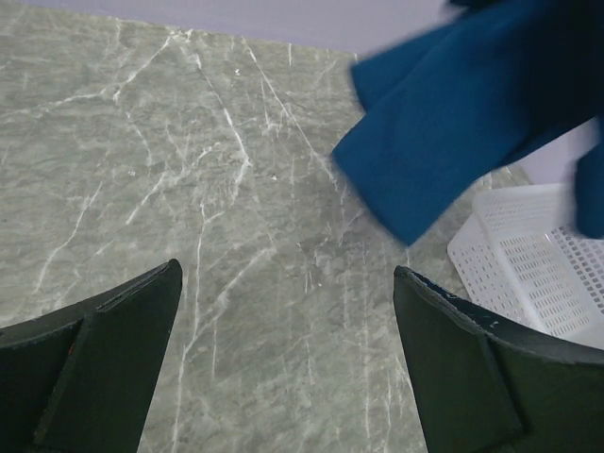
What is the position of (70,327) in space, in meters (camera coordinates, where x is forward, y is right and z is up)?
(0.082, -0.052, -0.022)

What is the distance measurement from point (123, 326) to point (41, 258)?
314 millimetres

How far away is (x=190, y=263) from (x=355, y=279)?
0.207 m

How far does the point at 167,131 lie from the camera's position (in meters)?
0.471

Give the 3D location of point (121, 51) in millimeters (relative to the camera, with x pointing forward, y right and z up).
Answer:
(503, -247, 244)

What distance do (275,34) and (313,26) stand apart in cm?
7.4

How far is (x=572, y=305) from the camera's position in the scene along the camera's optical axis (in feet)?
2.093

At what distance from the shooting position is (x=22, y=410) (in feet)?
0.217

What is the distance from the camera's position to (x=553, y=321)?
0.597m

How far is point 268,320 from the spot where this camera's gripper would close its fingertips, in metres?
0.271

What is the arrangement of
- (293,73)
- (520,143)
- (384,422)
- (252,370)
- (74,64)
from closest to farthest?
(520,143) → (252,370) → (384,422) → (74,64) → (293,73)

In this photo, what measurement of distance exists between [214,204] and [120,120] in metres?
0.157

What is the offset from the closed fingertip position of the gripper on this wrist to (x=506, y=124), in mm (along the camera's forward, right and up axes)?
(105, 149, 91)

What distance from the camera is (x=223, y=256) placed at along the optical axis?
421 millimetres

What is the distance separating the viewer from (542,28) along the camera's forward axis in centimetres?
22.4

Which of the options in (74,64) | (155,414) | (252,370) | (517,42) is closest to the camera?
(517,42)

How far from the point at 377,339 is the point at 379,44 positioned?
0.595 m

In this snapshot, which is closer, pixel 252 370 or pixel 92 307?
pixel 92 307

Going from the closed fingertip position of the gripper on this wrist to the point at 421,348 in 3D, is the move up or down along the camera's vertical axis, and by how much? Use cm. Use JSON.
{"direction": "down", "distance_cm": 2.0}

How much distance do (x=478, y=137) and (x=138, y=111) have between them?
0.401m

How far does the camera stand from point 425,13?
716 mm

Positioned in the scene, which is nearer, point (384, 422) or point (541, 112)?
point (541, 112)

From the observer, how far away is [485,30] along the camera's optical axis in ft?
0.764

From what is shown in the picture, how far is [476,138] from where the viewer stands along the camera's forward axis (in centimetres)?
25.7

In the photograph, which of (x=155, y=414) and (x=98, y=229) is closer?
(x=155, y=414)

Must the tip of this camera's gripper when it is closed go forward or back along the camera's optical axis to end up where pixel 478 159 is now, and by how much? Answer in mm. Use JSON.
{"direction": "forward", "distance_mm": 112}

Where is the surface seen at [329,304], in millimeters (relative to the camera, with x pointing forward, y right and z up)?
(446, 35, -91)
